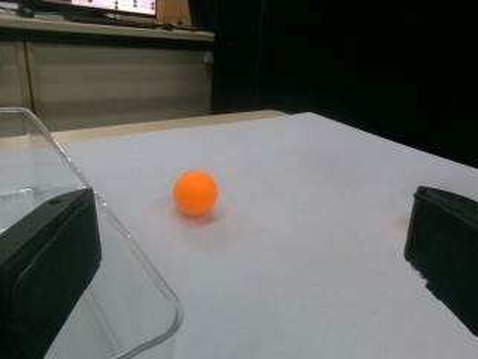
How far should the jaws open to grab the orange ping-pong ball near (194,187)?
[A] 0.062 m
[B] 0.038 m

B

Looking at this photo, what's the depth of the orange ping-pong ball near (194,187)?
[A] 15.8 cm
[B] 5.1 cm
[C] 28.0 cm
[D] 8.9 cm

C

